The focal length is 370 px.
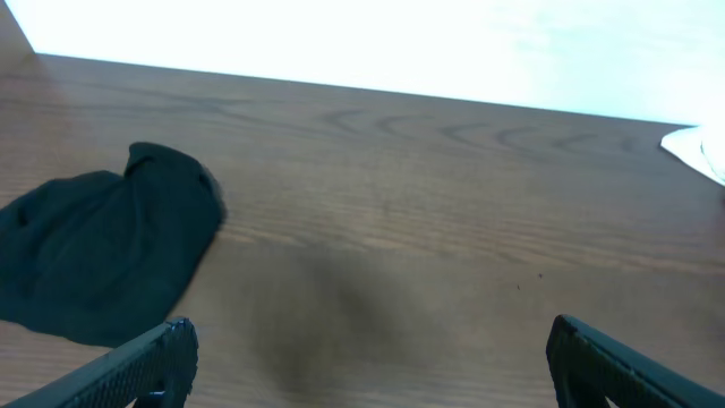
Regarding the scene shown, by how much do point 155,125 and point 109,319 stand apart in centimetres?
32.5

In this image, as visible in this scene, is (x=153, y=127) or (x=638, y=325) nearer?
(x=638, y=325)

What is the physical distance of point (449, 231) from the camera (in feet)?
1.58

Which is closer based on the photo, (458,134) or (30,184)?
(30,184)

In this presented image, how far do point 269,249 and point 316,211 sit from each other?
82 mm

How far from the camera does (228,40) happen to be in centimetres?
61.7

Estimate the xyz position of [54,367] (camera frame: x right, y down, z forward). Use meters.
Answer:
(-0.281, 0.147, 0.329)

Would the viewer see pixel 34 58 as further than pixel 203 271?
Yes

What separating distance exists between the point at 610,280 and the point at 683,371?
0.11 metres

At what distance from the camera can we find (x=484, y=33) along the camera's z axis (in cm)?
59.6

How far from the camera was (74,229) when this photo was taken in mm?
364

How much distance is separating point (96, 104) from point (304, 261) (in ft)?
1.43

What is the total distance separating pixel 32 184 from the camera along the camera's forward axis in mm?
460

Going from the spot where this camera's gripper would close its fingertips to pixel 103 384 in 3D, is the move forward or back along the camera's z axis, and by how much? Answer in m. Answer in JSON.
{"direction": "back", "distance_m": 0.032}

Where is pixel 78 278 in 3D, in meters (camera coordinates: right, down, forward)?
(-0.269, 0.069, 0.342)

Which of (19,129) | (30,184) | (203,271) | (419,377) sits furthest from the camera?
(19,129)

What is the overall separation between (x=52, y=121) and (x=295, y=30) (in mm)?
389

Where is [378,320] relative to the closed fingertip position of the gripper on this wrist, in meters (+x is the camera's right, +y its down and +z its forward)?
(0.016, 0.090, 0.300)

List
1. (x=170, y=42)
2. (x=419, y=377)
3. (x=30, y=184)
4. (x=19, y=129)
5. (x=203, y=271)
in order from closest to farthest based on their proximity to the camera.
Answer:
(x=419, y=377), (x=203, y=271), (x=30, y=184), (x=19, y=129), (x=170, y=42)

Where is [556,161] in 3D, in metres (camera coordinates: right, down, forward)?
(0.315, -0.071, 0.601)

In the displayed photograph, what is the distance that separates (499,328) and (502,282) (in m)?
0.06

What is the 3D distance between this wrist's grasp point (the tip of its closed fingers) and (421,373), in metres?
0.31

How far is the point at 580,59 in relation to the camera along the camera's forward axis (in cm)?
62.5

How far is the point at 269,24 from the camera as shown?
23.46 inches

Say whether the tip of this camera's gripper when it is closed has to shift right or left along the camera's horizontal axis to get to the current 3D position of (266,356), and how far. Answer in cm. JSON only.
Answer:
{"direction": "left", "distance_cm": 9.5}

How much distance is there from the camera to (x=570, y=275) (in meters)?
0.46

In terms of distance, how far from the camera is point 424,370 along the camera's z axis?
0.37m
